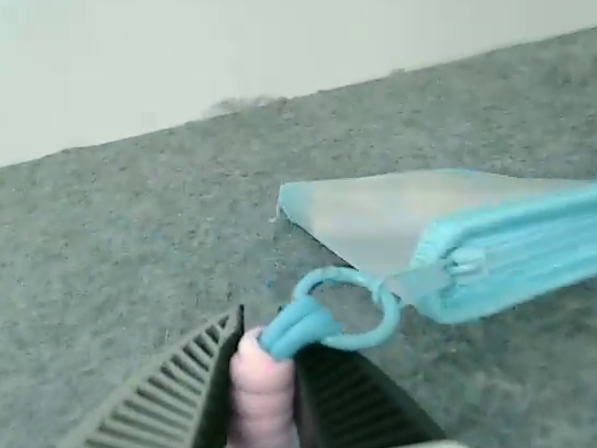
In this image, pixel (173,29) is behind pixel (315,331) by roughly 9.6 in.
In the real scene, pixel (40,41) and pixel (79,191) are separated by 4.1 in, point to point.
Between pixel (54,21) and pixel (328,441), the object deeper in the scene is pixel (54,21).
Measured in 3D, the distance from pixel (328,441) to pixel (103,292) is 8.9 in.
